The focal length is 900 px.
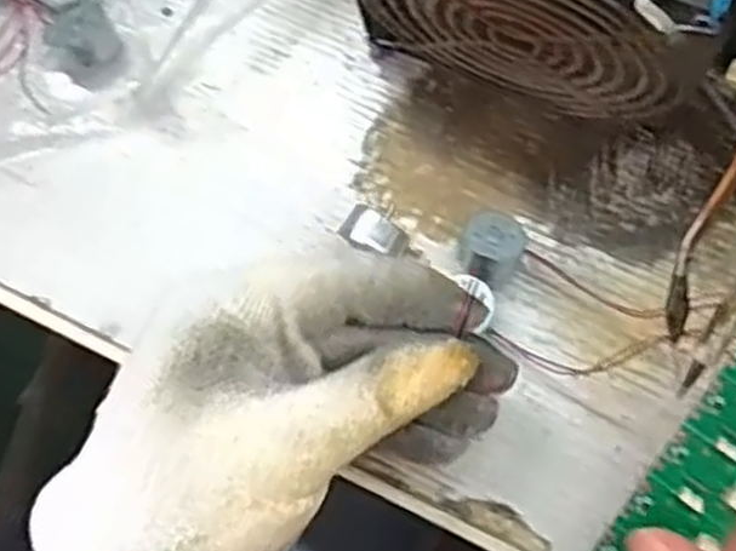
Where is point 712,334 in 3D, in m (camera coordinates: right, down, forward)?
(0.096, 0.017, 0.244)

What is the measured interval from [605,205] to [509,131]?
4.7cm

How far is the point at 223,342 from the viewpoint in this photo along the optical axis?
26.1 centimetres

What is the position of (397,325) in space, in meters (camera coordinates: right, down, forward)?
(0.010, 0.015, 0.278)

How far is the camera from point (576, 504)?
0.327m

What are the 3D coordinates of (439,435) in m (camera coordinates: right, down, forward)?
(0.024, 0.050, 0.290)

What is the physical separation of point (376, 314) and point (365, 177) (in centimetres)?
8.9

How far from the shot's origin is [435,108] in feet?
1.151

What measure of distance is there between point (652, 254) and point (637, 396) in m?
0.053

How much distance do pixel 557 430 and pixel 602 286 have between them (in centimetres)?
5.5

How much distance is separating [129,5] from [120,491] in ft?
0.653

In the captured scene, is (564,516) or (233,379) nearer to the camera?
(233,379)

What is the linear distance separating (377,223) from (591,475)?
118mm

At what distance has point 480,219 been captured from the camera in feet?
1.077

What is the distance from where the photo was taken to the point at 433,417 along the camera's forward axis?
0.285 metres

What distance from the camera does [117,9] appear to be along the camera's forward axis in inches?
14.33

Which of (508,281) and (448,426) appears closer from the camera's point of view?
(448,426)

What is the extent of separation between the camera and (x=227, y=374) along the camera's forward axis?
0.261 metres

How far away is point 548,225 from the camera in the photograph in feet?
1.112

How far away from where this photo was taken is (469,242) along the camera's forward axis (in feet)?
1.064
